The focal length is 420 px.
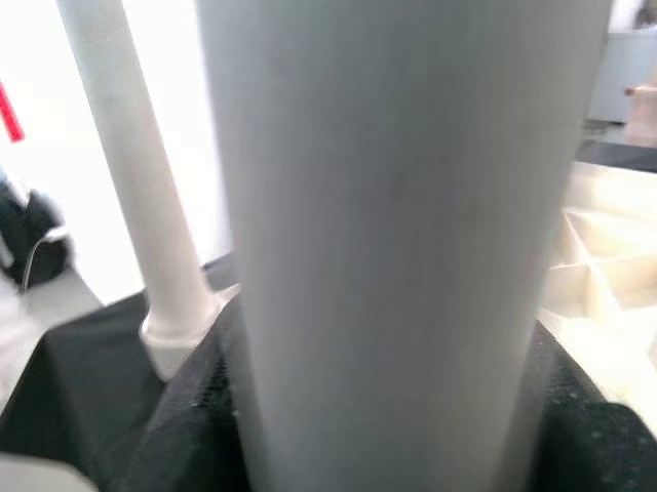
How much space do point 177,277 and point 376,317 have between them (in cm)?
25.2

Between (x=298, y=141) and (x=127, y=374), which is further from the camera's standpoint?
(x=127, y=374)

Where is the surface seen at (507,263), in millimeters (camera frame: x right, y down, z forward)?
(23, 3, 53)

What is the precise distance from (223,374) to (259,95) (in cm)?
4.2

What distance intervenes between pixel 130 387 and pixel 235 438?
0.932 ft

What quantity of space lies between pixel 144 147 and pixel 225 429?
0.737 feet

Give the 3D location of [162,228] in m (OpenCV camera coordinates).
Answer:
(-0.105, -0.009, 0.269)

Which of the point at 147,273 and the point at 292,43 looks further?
the point at 147,273

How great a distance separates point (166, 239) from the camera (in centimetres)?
27.2

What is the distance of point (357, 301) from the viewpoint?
0.174 feet

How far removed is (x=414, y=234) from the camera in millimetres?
49

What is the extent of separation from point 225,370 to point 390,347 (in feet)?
0.090

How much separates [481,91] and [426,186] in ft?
0.037

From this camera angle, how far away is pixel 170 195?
261 mm

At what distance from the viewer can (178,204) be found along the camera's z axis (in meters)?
0.266

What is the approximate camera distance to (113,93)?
0.759 ft

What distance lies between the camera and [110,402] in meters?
0.302

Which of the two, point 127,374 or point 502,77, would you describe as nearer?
point 502,77

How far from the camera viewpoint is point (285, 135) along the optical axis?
0.048 m

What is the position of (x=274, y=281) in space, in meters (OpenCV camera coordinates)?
(-0.007, 0.005, 0.057)

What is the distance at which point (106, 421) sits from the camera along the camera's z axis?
0.966 feet
